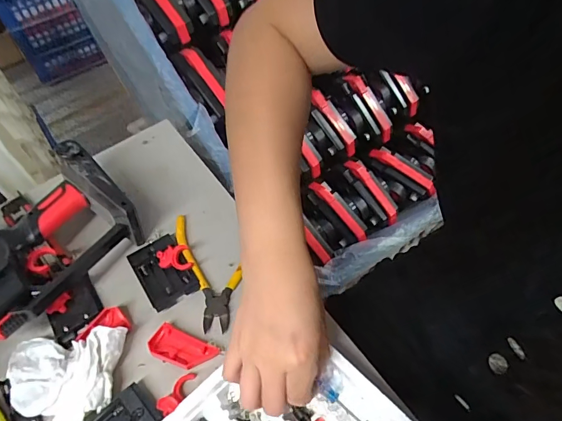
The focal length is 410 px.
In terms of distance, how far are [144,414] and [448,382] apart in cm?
31.2

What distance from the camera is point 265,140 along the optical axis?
0.34m

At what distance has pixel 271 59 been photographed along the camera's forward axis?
333 mm

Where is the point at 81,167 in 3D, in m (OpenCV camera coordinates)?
(-0.228, -0.049, 0.462)

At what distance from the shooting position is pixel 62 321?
1.370 feet

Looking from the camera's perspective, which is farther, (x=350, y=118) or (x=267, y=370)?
(x=350, y=118)

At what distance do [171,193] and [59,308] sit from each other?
7.32 inches

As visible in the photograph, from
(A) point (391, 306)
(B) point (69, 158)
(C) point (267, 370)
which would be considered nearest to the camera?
(C) point (267, 370)

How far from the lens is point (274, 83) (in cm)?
33.5

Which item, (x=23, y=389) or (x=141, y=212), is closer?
(x=23, y=389)

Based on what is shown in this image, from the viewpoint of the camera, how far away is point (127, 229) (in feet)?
1.48

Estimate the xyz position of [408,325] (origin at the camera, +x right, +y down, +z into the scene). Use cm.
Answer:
(15.6, 14.1, 49.6)

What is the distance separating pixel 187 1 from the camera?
0.67 metres

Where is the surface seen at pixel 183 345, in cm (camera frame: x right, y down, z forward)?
(-9.9, 13.6, 40.4)

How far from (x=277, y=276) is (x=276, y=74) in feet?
0.53

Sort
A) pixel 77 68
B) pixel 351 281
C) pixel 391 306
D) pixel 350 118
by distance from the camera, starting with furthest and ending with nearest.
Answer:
pixel 77 68
pixel 350 118
pixel 351 281
pixel 391 306

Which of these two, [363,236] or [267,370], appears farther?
[363,236]

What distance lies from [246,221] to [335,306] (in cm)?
25.3

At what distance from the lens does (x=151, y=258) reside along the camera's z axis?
17.89 inches

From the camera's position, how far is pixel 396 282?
53.4cm

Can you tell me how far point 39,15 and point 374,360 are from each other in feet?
6.11

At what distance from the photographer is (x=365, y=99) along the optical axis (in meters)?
0.75

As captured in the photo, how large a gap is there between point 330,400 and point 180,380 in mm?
144
